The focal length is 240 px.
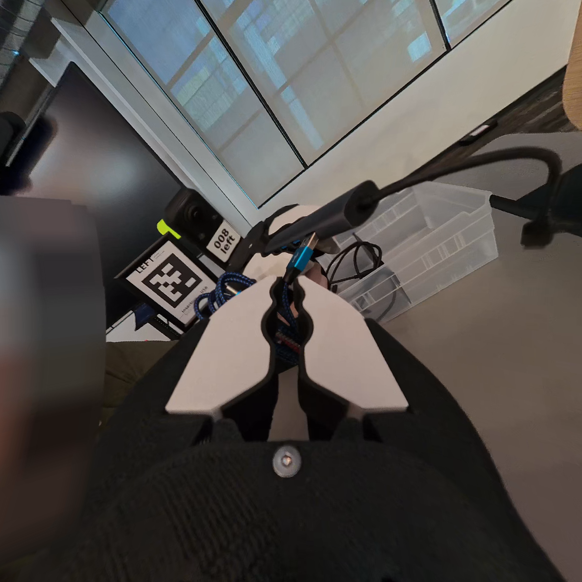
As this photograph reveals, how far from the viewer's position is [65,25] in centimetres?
184.5

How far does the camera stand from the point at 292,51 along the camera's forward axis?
7.246ft

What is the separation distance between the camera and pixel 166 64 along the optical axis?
2262mm

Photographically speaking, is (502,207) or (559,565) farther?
(502,207)

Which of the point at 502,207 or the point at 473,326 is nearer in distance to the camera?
the point at 473,326

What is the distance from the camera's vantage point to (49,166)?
1311 millimetres

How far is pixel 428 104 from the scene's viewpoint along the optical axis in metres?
2.305

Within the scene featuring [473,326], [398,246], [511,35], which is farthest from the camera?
[511,35]

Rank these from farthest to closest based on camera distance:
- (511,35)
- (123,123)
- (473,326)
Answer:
1. (511,35)
2. (123,123)
3. (473,326)

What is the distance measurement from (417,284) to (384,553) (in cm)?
36.3

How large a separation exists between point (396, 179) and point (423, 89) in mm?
764

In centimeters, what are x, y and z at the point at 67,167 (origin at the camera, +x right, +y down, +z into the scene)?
(-119.8, -66.1, 131.1)

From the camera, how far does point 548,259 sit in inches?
11.74

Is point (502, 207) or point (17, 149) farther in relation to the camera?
point (17, 149)

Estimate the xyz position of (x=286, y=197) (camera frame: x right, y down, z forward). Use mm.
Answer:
(-53, -1059, 2765)

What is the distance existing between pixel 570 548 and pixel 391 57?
10.332ft

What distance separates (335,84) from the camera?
2.312 m

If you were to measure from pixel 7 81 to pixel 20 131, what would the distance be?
193.7 cm

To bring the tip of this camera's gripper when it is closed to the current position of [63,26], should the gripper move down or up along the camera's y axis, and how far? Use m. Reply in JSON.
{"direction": "up", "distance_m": 1.976}

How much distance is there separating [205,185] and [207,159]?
301mm

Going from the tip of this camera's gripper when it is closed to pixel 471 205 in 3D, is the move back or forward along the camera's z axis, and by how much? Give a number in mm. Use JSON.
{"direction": "forward", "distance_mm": 188}

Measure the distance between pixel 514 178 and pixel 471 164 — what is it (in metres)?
0.467

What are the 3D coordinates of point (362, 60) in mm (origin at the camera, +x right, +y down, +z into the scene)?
(651, -2102, 2227)

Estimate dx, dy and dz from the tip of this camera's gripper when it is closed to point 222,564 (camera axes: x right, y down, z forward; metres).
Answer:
(-0.009, 0.049, -0.107)

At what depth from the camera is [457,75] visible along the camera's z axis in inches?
86.47

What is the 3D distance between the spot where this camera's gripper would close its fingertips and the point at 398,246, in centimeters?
45.1

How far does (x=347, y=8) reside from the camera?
6.785ft
